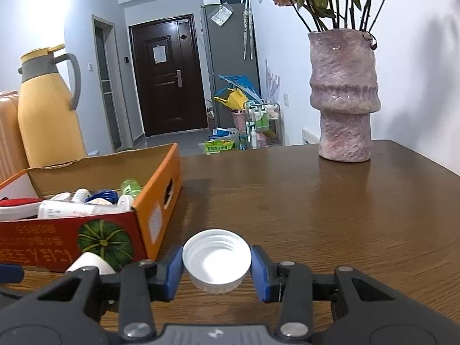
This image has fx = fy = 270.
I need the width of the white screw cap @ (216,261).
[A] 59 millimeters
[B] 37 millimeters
[B] 37 millimeters
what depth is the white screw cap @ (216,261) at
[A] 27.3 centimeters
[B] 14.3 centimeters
[B] 14.3 centimeters
